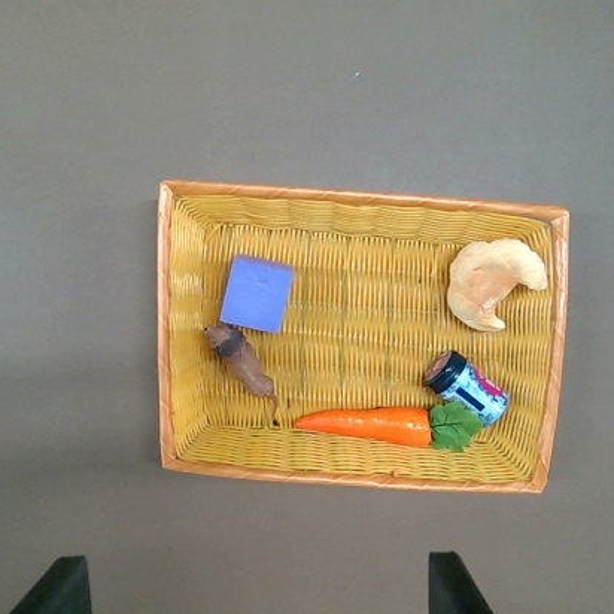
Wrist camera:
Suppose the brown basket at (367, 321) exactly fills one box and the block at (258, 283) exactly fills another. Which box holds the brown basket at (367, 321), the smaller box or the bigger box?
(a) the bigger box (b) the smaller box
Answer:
a
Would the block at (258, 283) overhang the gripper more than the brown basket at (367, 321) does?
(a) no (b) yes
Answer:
a
